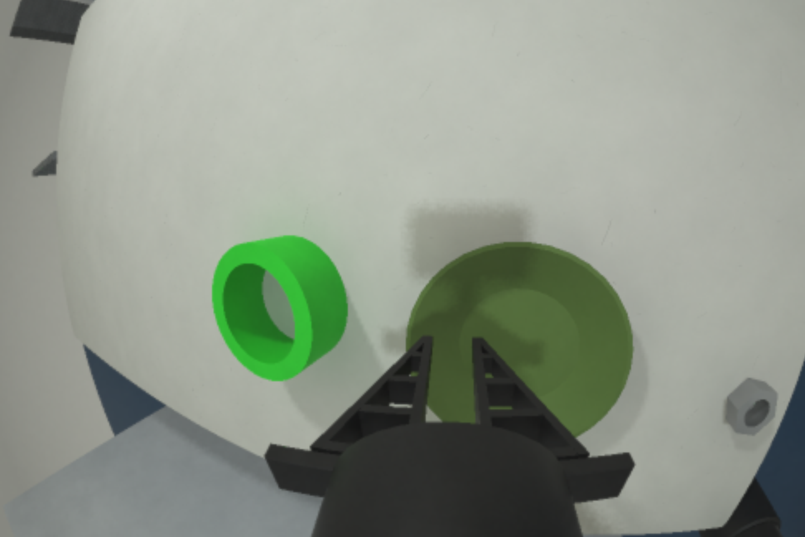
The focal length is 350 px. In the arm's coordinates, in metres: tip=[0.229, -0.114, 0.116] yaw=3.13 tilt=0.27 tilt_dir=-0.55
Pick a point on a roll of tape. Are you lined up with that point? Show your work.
Roll of tape: at (307, 297)
Where the gripper would land: (480, 297)
Error right in the image ≈ -0.105 m
Error up in the image ≈ 0.001 m
Image right, in the arm's axes = (cos(yaw), sin(yaw)) = (cos(3.13), sin(3.13)) = (-1.000, 0.012)
Image up, in the arm's axes = (-sin(yaw), cos(yaw)) = (-0.012, -1.000)
Move = error right × image right + error up × image up = -0.105 × (-1.000, 0.012) + 0.001 × (-0.012, -1.000) = (0.105, -0.002) m
Goal = tip + move = (0.229, -0.114) + (0.105, -0.002) = (0.334, -0.116) m
Distance to move = √(0.105² + (-0.002)²) = 0.105 m
Lined up (within 0.02 m)? 0.105 ≥ 0.02, so no
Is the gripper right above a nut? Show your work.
Nut: at (757, 413)
Where the gripper would land: (480, 297)
Error right in the image ≈ 0.231 m
Error up in the image ≈ -0.077 m
Image right, in the arm's axes = (cos(yaw), sin(yaw)) = (cos(3.13), sin(3.13)) = (-1.000, 0.012)
Image up, in the arm's axes = (-sin(yaw), cos(yaw)) = (-0.012, -1.000)
Move = error right × image right + error up × image up = 0.231 × (-1.000, 0.012) + (-0.077) × (-0.012, -1.000) = (-0.230, 0.080) m
Goal = tip + move = (0.229, -0.114) + (-0.230, 0.080) = (-0.001, -0.034) m
Distance to move = √((-0.230)² + 0.080²) = 0.244 m
Lined up (within 0.02 m)? 0.244 ≥ 0.02, so no
